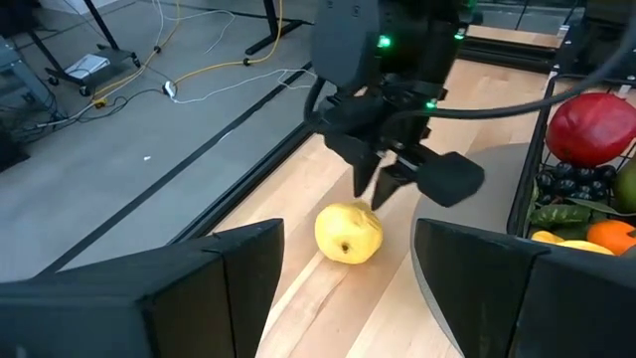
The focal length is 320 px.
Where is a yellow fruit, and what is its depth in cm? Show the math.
Location: (348, 228)
Opposite edges: (315, 233), (382, 233)
Size in pixels = 382 - 315 = 67 px
True size ≈ 8.3 cm
Distance from the camera = focal length · true size / size in pixels = 320 · 8.3 / 67 = 39.6 cm
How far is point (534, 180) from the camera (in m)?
0.381
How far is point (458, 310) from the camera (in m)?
0.081
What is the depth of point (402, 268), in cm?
40.7
